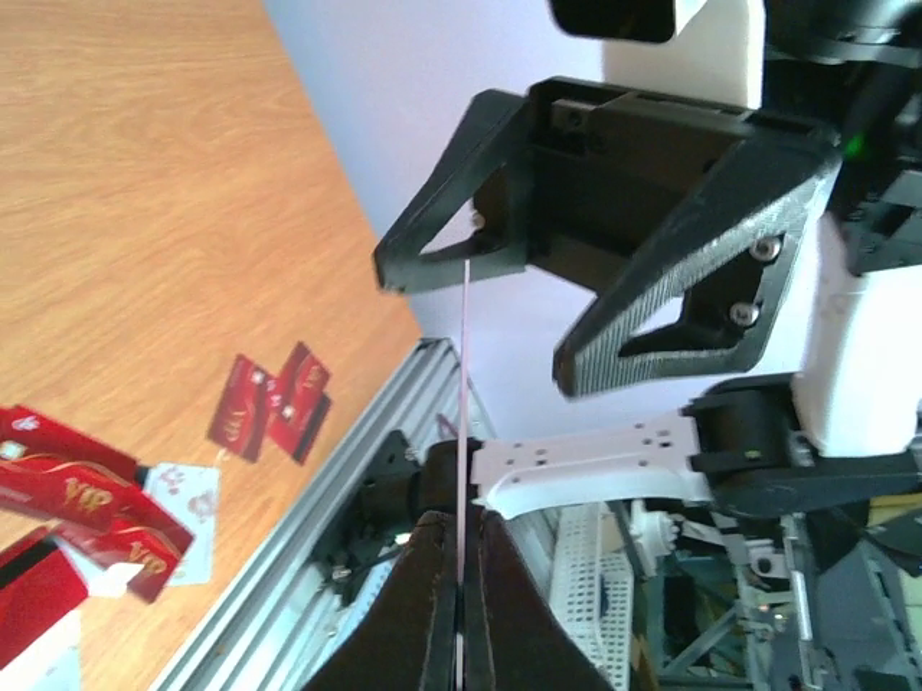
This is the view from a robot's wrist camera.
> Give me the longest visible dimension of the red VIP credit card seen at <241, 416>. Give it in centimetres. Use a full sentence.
The longest side of the red VIP credit card seen at <241, 416> is approximately 8.3 centimetres.
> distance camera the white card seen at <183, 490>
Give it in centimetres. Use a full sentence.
The picture puts the white card seen at <183, 490> at a depth of 42.4 centimetres.
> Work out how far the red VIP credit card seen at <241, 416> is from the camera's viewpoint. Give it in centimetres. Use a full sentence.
The camera's distance to the red VIP credit card seen at <241, 416> comes out to 48.7 centimetres.
